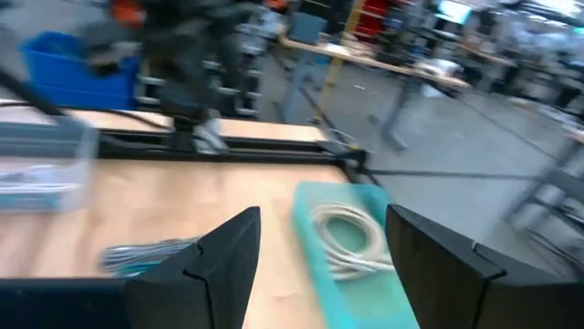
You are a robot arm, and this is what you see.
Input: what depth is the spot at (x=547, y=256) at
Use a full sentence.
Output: The depth of the spot at (x=547, y=256) is 2.20 meters.
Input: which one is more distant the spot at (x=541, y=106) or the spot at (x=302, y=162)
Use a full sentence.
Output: Checking the spot at (x=541, y=106) against the spot at (x=302, y=162), the farther from the camera turns out to be the spot at (x=541, y=106).
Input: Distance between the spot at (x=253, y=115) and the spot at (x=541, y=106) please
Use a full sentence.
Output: A string stretched from the spot at (x=253, y=115) to the spot at (x=541, y=106) would measure 5.49 meters.
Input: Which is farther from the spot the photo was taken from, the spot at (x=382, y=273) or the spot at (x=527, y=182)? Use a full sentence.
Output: For the spot at (x=382, y=273) versus the spot at (x=527, y=182), the deeper object is the spot at (x=527, y=182).
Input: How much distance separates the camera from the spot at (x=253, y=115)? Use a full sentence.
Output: The depth of the spot at (x=253, y=115) is 2.39 meters.
